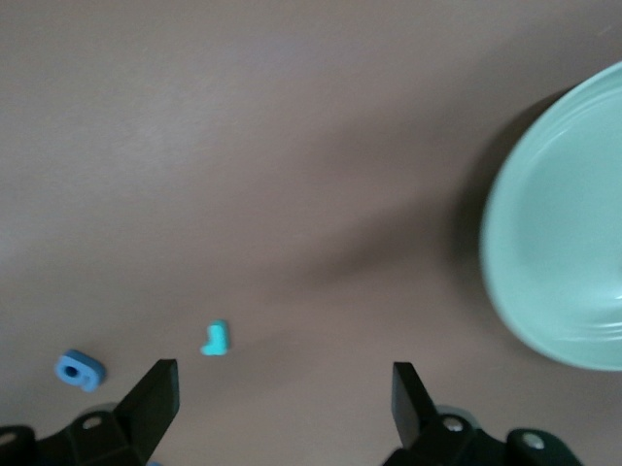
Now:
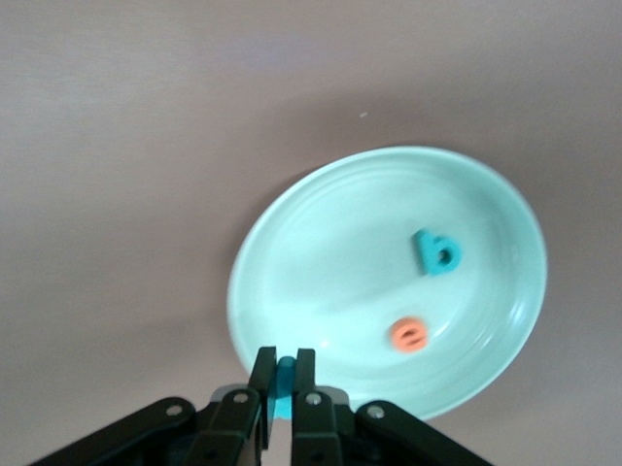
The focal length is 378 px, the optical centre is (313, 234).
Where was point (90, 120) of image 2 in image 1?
[343, 76]
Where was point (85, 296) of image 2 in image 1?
[326, 252]
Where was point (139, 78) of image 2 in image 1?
[389, 28]
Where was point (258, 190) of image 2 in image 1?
[496, 124]
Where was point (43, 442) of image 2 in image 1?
[278, 406]
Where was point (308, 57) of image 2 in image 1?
out of view
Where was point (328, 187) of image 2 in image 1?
[578, 107]
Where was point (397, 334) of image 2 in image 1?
out of view
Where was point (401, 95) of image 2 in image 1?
out of view
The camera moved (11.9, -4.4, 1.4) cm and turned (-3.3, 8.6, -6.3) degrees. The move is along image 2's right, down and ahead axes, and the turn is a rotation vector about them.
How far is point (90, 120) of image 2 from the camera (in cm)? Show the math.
Same point in image 1: (343, 76)
Lens distortion: small
Corrected for the turn = (343, 76) rotated by (3.3, -8.6, 6.3) degrees = (305, 52)
Shift in x = 305 - 90 = 215 px
Pixels from centre = 305 - 313 = -8 px
Depth = (focal length × move right - pixels from centre × move ahead) / shift = (378 × 11.9 - (-8) × 1.4) / 215 = (4498.2 - (-11.2)) / 215 = 4509.4 / 215 = 21.0 cm
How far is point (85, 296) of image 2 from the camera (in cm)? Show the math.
Same point in image 1: (326, 252)
Lens distortion: small
Corrected for the turn = (326, 252) rotated by (3.3, -8.6, 6.3) degrees = (268, 228)
Shift in x = 268 - 85 = 183 px
Pixels from centre = 268 - 313 = -45 px
Depth = (focal length × move right - pixels from centre × move ahead) / shift = (378 × 11.9 - (-45) × 1.4) / 183 = (4498.2 - (-63)) / 183 = 4561.2 / 183 = 24.9 cm
